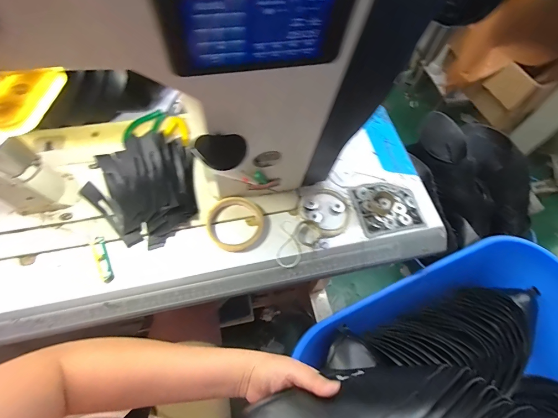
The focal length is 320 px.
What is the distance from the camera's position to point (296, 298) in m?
1.200

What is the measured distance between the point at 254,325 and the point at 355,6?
3.500ft

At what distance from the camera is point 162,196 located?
1.653 ft

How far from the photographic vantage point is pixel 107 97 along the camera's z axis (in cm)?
55.1

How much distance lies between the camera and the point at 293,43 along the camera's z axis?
0.876ft

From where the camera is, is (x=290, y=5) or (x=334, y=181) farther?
(x=334, y=181)

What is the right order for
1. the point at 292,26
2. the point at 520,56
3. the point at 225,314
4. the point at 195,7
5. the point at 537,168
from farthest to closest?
the point at 537,168, the point at 520,56, the point at 225,314, the point at 292,26, the point at 195,7

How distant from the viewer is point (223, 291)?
50.2cm

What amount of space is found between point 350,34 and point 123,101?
0.468m

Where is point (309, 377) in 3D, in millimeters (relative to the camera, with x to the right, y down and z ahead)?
(30, 169, 321)

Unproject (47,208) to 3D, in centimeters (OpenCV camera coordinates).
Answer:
(-35.9, -0.1, 49.8)

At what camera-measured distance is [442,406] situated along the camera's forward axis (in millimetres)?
299

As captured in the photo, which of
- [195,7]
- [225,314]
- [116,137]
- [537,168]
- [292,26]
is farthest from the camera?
[537,168]

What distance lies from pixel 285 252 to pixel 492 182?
1.091m

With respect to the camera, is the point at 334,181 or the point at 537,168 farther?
the point at 537,168

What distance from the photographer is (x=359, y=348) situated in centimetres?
54.7

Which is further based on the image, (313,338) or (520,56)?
(520,56)

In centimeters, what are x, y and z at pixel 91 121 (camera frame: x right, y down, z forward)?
(-34.0, -15.9, 58.0)

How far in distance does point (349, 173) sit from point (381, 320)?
290 mm

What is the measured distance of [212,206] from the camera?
21.59 inches

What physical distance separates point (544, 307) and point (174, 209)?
75.1 centimetres

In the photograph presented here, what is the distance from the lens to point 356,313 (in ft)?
1.859

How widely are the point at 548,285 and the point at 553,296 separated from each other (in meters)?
0.021
